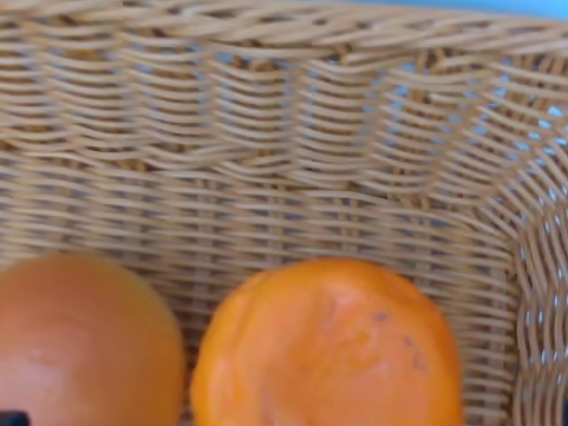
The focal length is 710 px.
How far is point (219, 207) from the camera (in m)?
0.257
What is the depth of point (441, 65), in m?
0.202
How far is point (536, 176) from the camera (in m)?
0.236
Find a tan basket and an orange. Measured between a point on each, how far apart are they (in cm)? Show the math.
Tan basket: pixel (252, 113), depth ≈ 22.9 cm
Orange: pixel (327, 385), depth ≈ 18.9 cm
Difference across the image ≈ 8.3 cm
Depth difference = 22.9 − 18.9 = 4.0 cm
Straight-line distance = √(difference across the image² + depth difference²) = √(8.3² + 4.0²) = 9.2 cm
